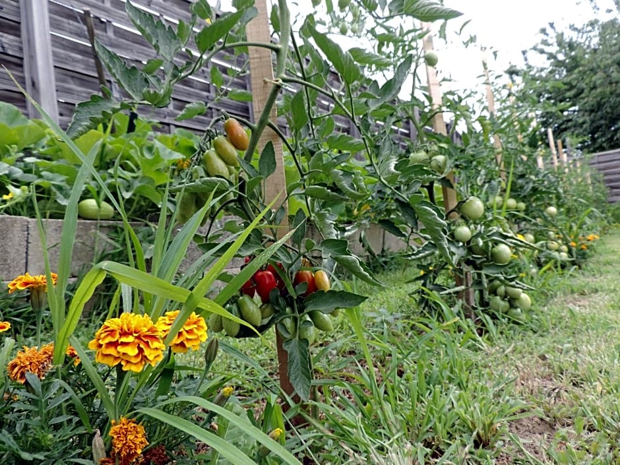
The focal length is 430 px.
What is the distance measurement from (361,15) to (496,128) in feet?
3.55

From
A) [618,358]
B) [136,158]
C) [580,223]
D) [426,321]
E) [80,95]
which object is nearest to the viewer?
[618,358]

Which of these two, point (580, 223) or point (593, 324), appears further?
point (580, 223)

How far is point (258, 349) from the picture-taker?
54.5 inches

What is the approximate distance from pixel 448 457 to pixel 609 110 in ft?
57.8

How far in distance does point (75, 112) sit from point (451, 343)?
3.44ft

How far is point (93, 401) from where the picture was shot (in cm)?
71

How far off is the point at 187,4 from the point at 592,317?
3016 millimetres

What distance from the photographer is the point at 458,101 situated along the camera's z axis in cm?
184

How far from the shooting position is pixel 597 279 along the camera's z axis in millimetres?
2420

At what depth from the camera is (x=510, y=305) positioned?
1656 millimetres

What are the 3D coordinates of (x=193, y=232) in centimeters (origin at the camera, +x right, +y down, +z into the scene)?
(-18, 0, 67)

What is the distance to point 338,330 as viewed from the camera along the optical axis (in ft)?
5.07

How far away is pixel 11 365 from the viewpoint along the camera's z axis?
0.62 m

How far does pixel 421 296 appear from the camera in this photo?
173 centimetres

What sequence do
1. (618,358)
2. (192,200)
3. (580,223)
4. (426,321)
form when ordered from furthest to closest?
(580,223) > (426,321) > (618,358) > (192,200)

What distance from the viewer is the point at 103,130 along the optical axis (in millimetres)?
2203

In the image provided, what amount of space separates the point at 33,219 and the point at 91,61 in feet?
4.55

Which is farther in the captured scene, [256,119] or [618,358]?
[618,358]

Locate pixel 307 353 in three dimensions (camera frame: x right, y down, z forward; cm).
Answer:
(0, 21, 77)

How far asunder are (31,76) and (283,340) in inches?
81.7

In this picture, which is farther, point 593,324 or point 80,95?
point 80,95

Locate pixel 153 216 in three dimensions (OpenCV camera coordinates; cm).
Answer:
(-70, -7, 195)
